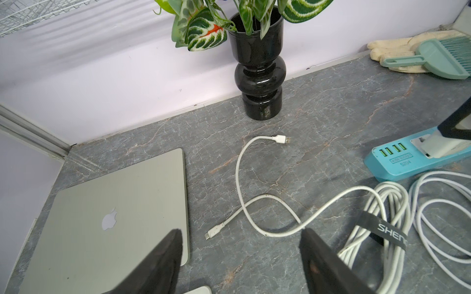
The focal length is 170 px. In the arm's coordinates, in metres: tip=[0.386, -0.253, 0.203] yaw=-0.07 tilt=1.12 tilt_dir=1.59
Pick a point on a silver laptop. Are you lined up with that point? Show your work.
Silver laptop: pixel (111, 216)
Spot straight below the gripper: (259, 261)
Gap right in the image ≈ -0.279 m
Gap up in the image ≈ 0.070 m
Image right, in the arm's axes = (cos(yaw), sin(yaw)) = (cos(-0.07), sin(-0.07)) = (0.998, -0.070)
Image up, in the arm's axes = (-sin(yaw), cos(yaw)) = (0.070, 0.998)
Move = gap right · image right + gap up · image up = -0.279 · (0.998, -0.070) + 0.070 · (0.070, 0.998) = (-0.274, 0.089) m
Target = tip + move = (0.386, -0.253) + (-0.274, 0.089) = (0.112, -0.164) m
Distance to move = √((-0.274)² + 0.089²) = 0.288 m
Lined up (within 0.02 m)? 0.288 ≥ 0.02, so no
